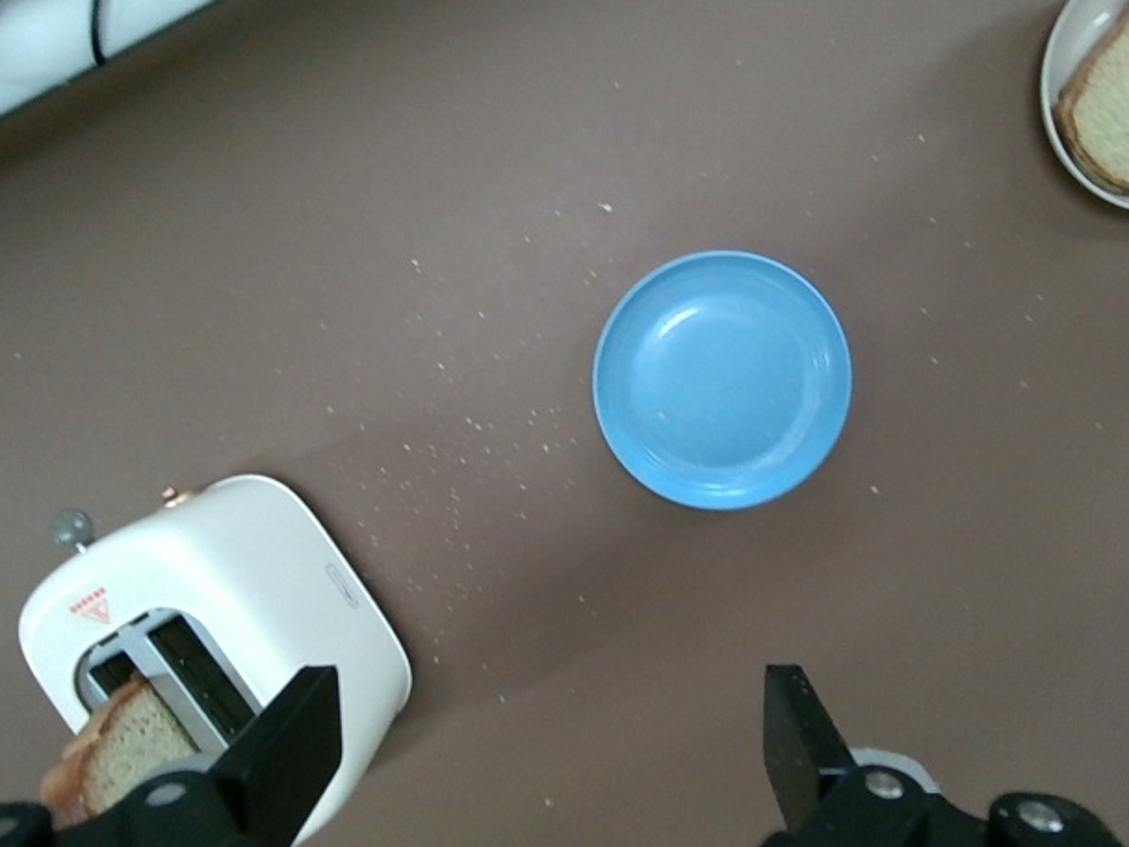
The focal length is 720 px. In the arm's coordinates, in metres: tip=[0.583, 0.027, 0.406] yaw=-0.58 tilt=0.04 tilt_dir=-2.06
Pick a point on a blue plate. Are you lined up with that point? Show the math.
Blue plate: pixel (725, 355)
Where the gripper would land: (586, 420)
Offset right in the picture ≈ 0.109 m
Offset up in the picture ≈ 0.050 m
Picture right, in the arm's axes = (cos(yaw), sin(yaw)) = (cos(-0.58), sin(-0.58)) = (0.836, -0.548)
Picture up, in the arm's axes = (-sin(yaw), cos(yaw)) = (0.548, 0.836)
Move = offset right · picture right + offset up · picture up = 0.109 · (0.836, -0.548) + 0.050 · (0.548, 0.836) = (0.119, -0.018) m
New position = tip + move = (0.583, 0.027) + (0.119, -0.018) = (0.702, 0.009) m
Distance to move = √(0.119² + (-0.018)²) = 0.120 m
Lined up (within 0.02 m)? 0.120 ≥ 0.02, so no
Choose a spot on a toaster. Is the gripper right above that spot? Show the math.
Toaster: pixel (220, 595)
Where the gripper would land: (586, 420)
Offset right in the picture ≈ -0.216 m
Offset up in the picture ≈ -0.076 m
Picture right, in the arm's axes = (cos(yaw), sin(yaw)) = (cos(-0.58), sin(-0.58)) = (0.836, -0.548)
Picture up, in the arm's axes = (-sin(yaw), cos(yaw)) = (0.548, 0.836)
Move = offset right · picture right + offset up · picture up = -0.216 · (0.836, -0.548) + (-0.076) · (0.548, 0.836) = (-0.222, 0.055) m
New position = tip + move = (0.583, 0.027) + (-0.222, 0.055) = (0.361, 0.082) m
Distance to move = √((-0.222)² + 0.055²) = 0.229 m
Lined up (within 0.02 m)? 0.229 ≥ 0.02, so no
